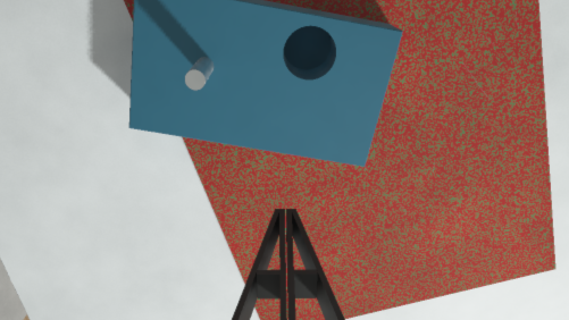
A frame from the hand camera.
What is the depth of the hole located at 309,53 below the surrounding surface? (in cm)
Approximately 2.5 centimeters.
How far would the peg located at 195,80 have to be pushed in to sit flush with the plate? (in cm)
Approximately 3.1 centimeters.
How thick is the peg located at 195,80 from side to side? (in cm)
Approximately 0.9 centimeters.
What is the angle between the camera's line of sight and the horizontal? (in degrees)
Approximately 67°.
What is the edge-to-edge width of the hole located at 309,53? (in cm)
Approximately 2.7 centimeters.
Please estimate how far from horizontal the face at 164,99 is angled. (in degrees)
Approximately 0°.
